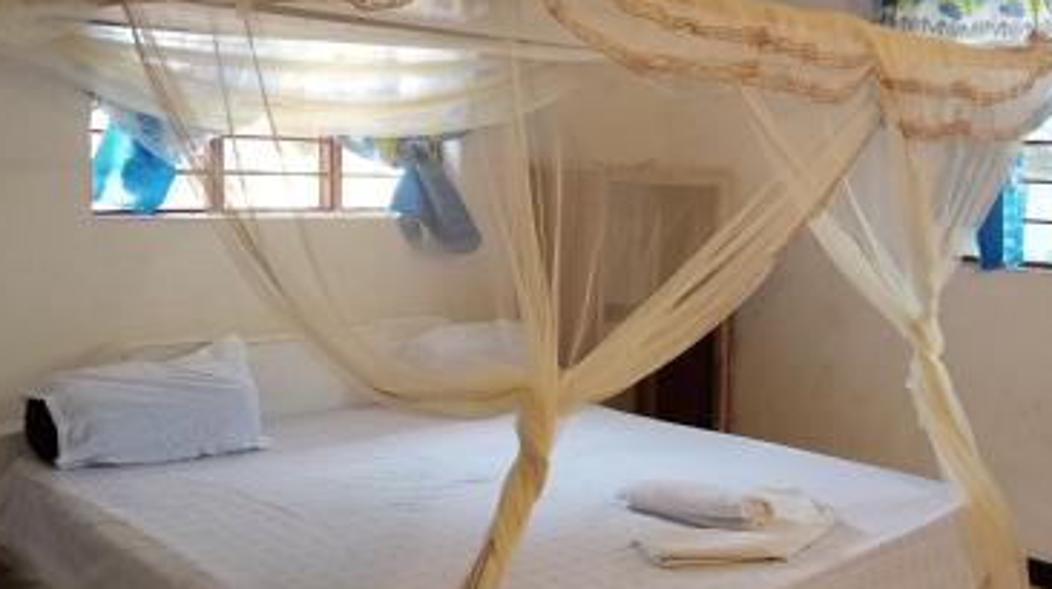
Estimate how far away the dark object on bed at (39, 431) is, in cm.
317.6
